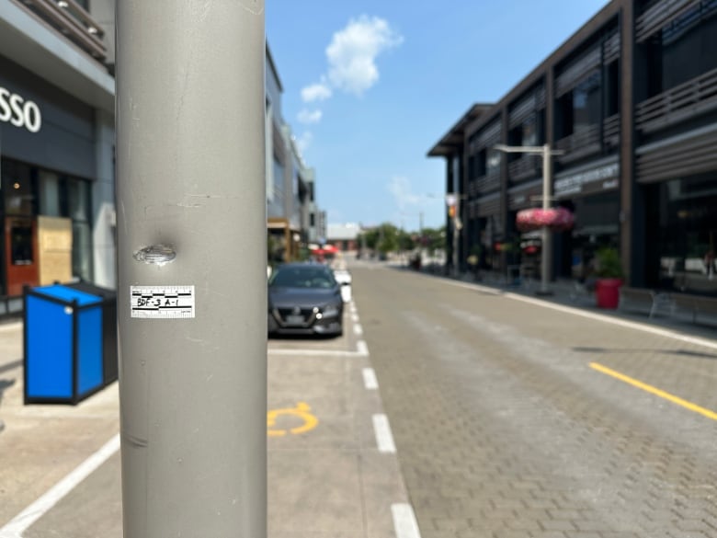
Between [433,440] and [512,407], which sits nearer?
[433,440]

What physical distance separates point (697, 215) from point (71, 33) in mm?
18000

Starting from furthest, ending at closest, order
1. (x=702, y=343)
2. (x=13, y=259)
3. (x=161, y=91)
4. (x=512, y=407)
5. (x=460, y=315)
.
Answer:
(x=460, y=315)
(x=13, y=259)
(x=702, y=343)
(x=512, y=407)
(x=161, y=91)

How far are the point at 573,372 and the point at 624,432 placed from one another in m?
2.75

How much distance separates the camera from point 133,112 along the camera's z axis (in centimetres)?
138

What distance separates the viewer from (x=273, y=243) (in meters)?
30.0

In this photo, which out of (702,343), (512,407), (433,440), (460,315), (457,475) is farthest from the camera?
(460,315)

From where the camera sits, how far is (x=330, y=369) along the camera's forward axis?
25.9 ft

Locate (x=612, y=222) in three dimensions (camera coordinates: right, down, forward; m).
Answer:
(10.19, -1.88, 21.38)

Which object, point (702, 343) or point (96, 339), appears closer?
point (96, 339)

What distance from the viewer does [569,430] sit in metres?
5.20

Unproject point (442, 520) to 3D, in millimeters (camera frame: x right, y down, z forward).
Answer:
(541, 1619, 3426)

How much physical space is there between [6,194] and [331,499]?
475 inches

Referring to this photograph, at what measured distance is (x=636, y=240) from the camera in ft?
63.2

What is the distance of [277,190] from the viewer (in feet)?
141

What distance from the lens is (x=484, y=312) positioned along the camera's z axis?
16.2 metres

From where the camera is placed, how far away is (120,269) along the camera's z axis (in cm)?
145

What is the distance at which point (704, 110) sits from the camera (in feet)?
50.5

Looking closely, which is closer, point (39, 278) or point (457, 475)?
point (457, 475)

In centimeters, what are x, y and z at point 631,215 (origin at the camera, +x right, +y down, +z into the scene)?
(986, -193, 1928)

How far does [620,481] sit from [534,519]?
1.02 m

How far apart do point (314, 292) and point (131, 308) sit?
9420 millimetres

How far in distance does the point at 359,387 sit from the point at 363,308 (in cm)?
1020
